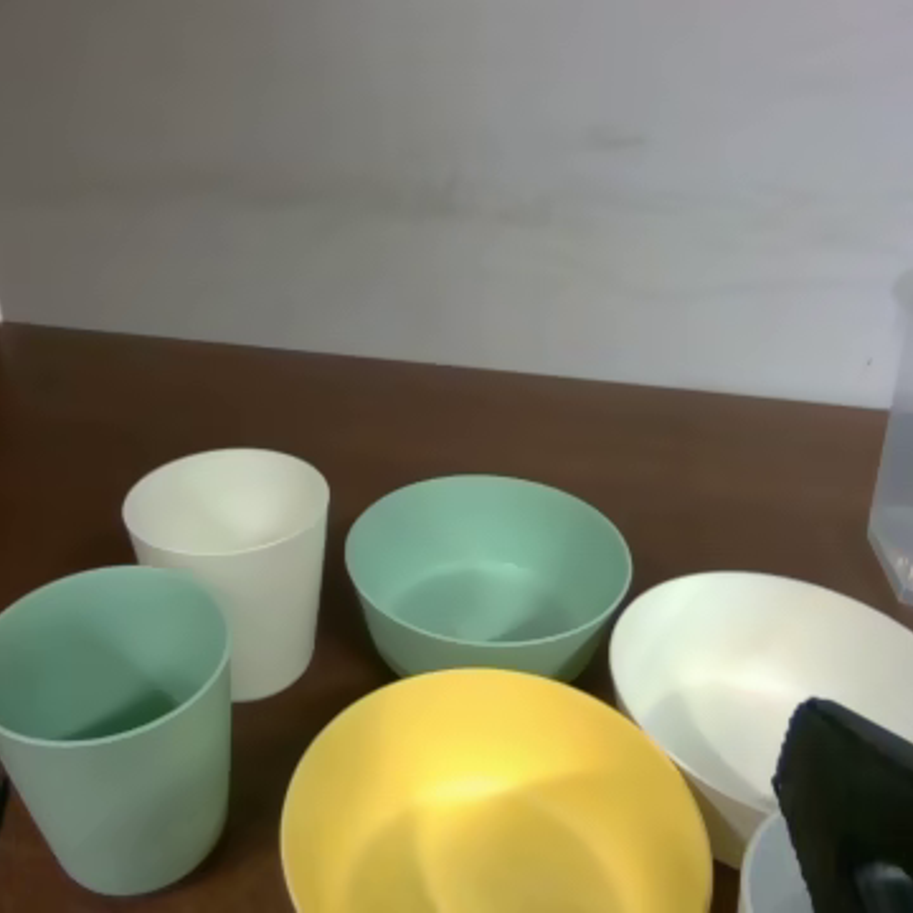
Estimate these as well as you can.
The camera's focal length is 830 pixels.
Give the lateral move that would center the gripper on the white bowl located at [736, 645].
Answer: Right: 14.1 centimetres.
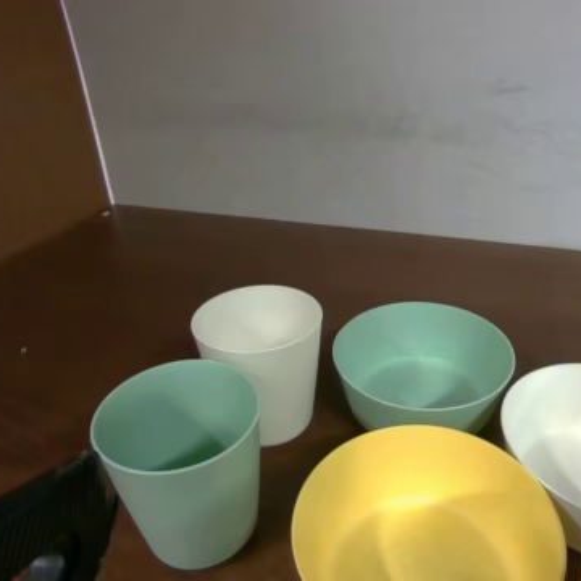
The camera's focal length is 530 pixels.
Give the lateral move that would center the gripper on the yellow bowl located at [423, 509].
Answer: Right: 3.2 centimetres.
